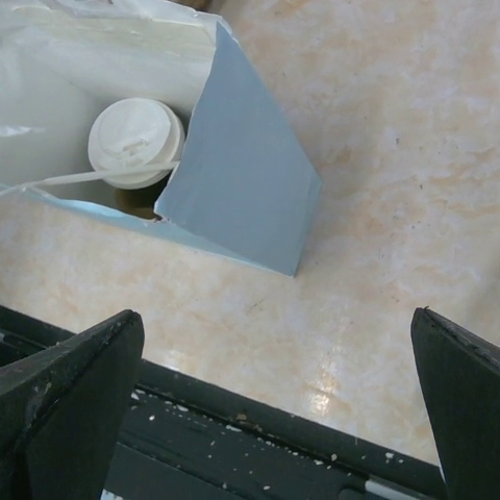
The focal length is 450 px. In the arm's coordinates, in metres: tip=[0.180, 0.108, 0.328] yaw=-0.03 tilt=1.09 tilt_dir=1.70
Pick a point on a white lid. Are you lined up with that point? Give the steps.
White lid: at (136, 134)
Where the gripper would land if lowered vertically: (371, 336)
Error right in the image ≈ -0.190 m
Error up in the image ≈ 0.175 m
Image right, in the arm's axes = (cos(yaw), sin(yaw)) = (cos(-0.03), sin(-0.03)) = (1.000, -0.030)
Image up, in the arm's axes = (-sin(yaw), cos(yaw)) = (0.030, 1.000)
Move = error right × image right + error up × image up = -0.190 × (1.000, -0.030) + 0.175 × (0.030, 1.000) = (-0.185, 0.181) m
Target = tip + move = (0.180, 0.108) + (-0.185, 0.181) = (-0.005, 0.289) m
Distance to move = √((-0.185)² + 0.181²) = 0.259 m
Lined up (within 0.02 m)? 0.259 ≥ 0.02, so no
